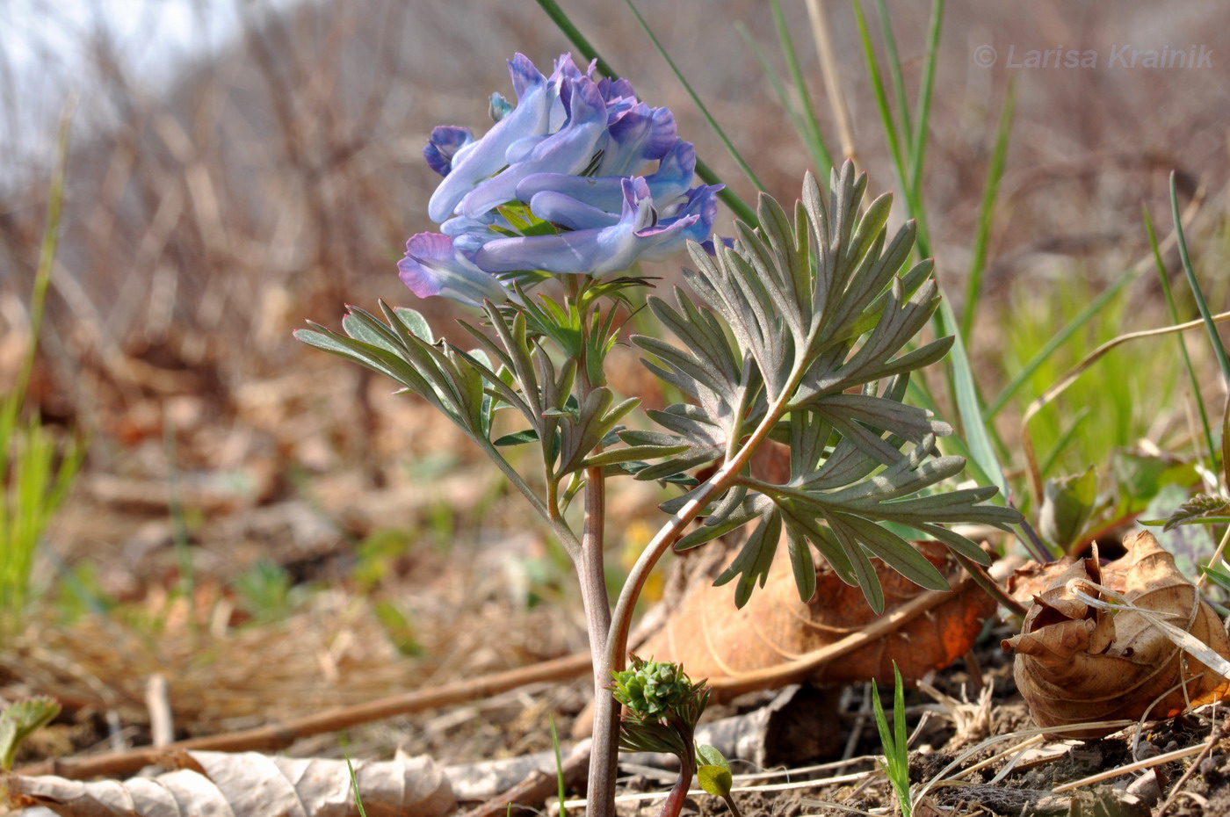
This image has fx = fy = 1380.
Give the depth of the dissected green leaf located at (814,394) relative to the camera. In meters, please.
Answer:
0.183 meters
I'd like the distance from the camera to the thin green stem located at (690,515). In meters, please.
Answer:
0.184 meters
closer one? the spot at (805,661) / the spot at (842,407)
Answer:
the spot at (842,407)
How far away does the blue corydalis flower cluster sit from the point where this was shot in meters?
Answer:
0.183 meters
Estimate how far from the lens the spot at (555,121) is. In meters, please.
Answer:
0.190 meters
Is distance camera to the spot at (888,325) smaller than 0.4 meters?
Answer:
yes
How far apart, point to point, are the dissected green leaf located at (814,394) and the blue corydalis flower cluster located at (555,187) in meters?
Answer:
0.044 meters
